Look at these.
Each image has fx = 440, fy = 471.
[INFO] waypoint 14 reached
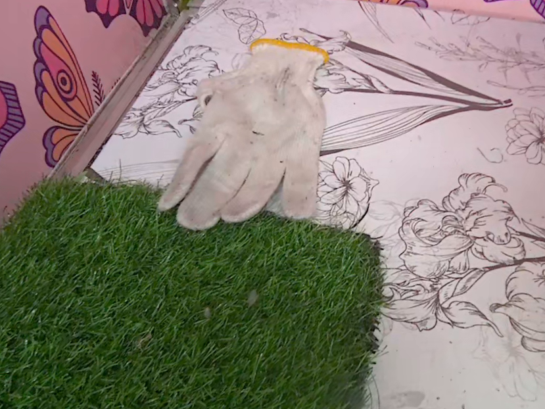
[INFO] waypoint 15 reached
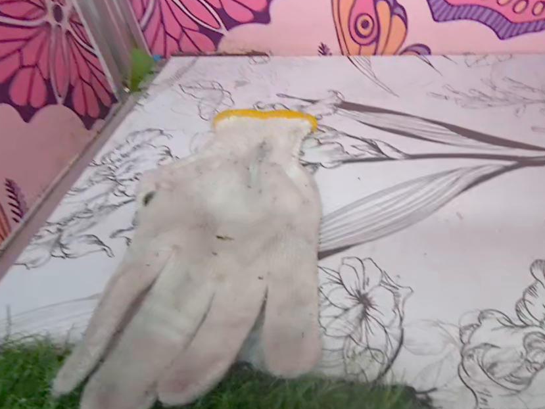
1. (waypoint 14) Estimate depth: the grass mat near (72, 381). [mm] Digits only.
279
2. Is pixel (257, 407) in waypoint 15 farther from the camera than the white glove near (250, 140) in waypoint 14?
no
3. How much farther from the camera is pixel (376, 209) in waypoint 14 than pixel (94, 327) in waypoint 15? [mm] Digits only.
116
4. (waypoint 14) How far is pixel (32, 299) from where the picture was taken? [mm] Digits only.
313
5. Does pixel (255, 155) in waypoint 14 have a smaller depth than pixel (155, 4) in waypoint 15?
yes
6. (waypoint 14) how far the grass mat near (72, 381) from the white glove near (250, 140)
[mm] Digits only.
196
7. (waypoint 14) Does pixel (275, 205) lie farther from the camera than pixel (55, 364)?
yes
